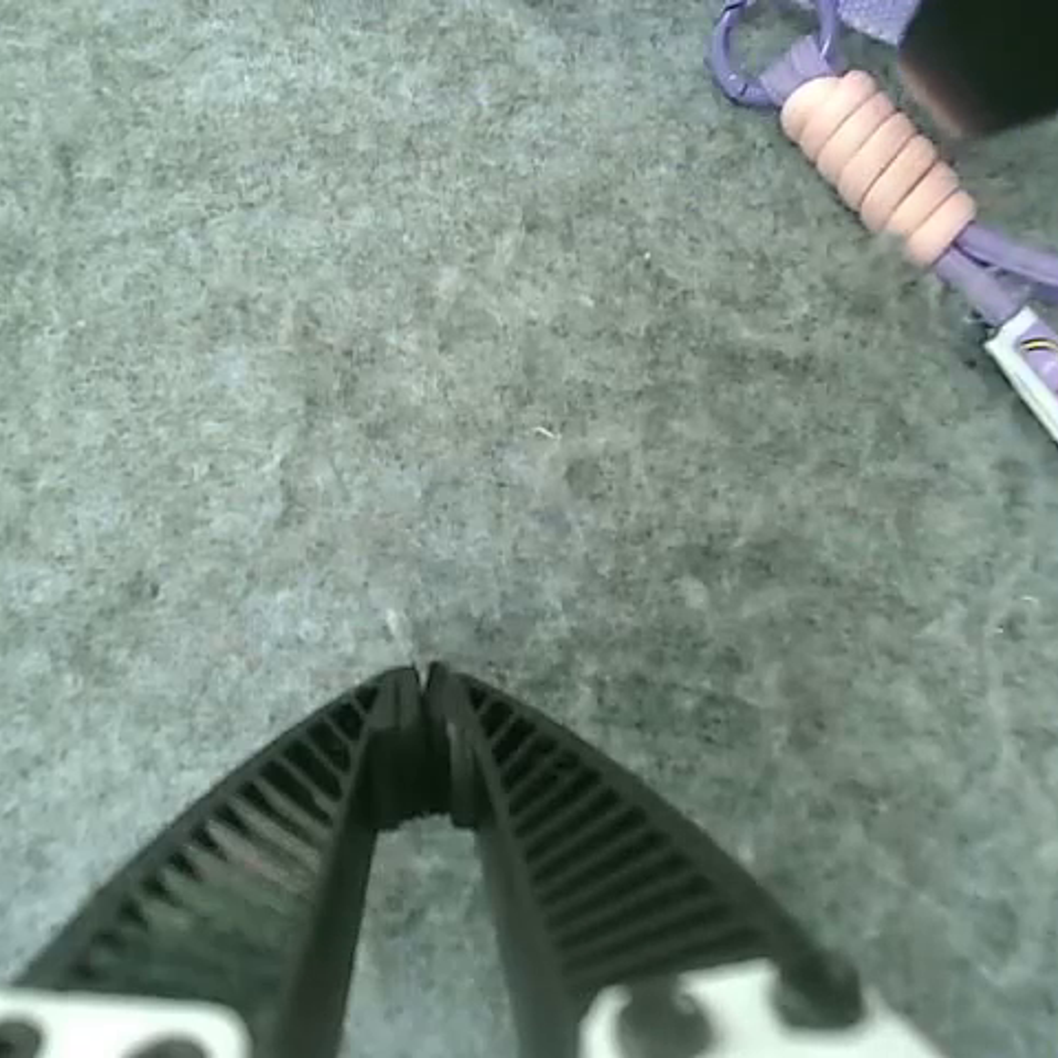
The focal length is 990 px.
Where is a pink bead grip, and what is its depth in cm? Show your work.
Location: (867, 148)
Endpoints: (807, 83), (952, 243)
Span in pixels = sqrt((952 - 807)^2 + (243 - 83)^2) = 216 px
True span: about 4.0 cm
Distance from the camera = focal length * true span / span in pixels = 990 * 4.0 / 216 = 18.3 cm
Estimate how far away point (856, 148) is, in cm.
17.8
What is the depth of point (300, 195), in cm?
18.1
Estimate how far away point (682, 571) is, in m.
0.163
